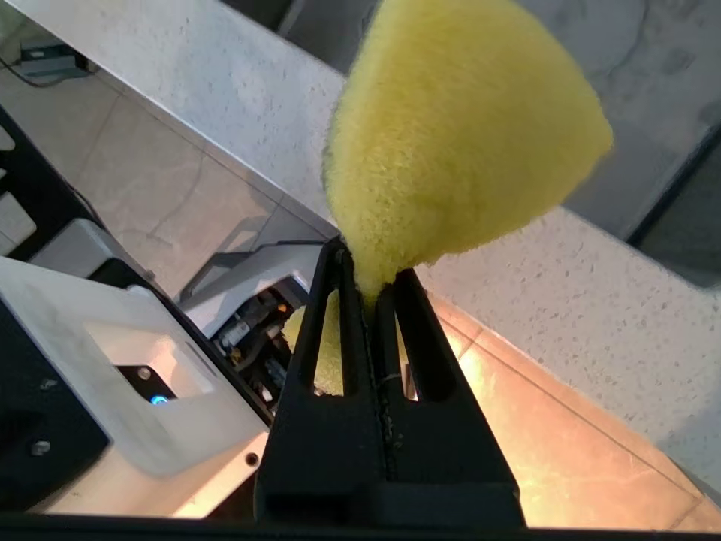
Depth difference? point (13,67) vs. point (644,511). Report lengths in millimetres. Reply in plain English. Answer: Around 287 millimeters deeper.
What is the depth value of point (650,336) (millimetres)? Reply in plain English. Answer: It's roughly 335 millimeters from the lens.
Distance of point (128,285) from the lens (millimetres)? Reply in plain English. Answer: Its depth is about 446 millimeters.
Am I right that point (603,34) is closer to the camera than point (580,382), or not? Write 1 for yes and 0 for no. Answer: 0
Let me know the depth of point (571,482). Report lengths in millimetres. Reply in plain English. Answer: 1096 millimeters or so.
